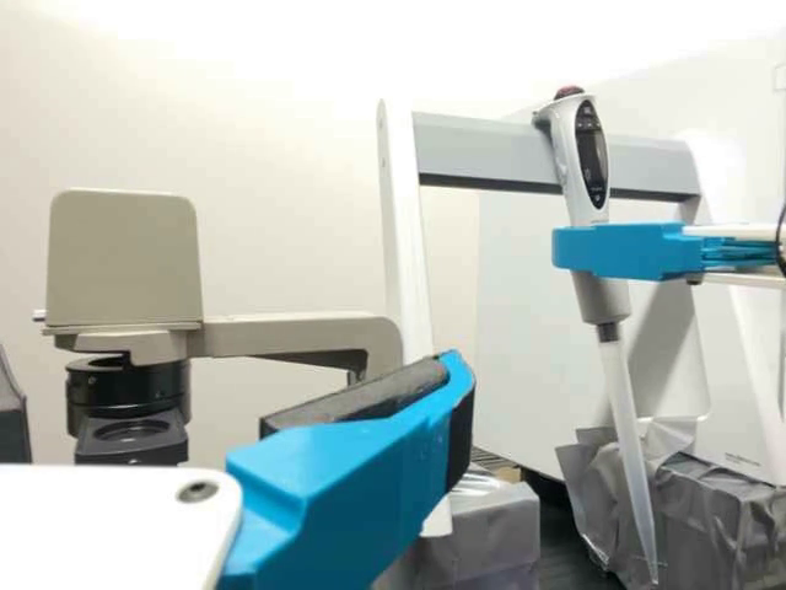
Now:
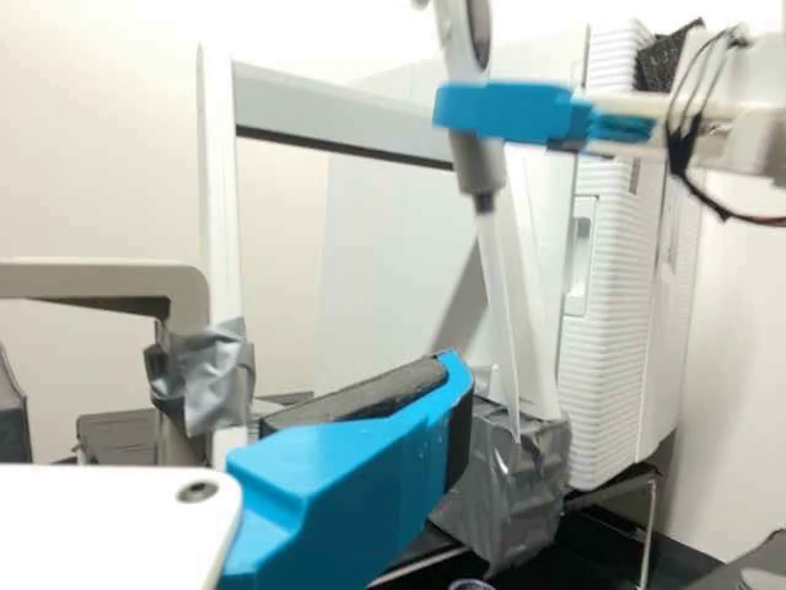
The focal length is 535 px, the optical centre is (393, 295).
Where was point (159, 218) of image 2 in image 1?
[318, 268]
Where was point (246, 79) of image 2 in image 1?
[427, 126]
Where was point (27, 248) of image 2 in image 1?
[209, 302]
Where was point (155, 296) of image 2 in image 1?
[354, 349]
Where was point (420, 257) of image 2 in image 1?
hidden
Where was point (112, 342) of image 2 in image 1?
[277, 386]
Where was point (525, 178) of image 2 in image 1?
[725, 202]
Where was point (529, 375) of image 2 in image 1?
[752, 430]
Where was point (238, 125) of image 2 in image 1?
[422, 174]
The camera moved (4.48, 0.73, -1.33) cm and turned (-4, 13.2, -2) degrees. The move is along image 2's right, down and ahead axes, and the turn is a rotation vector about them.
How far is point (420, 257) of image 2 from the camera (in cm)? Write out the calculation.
In image 1: hidden, so can't triangulate
Estimated depth ≈ 62.1 cm
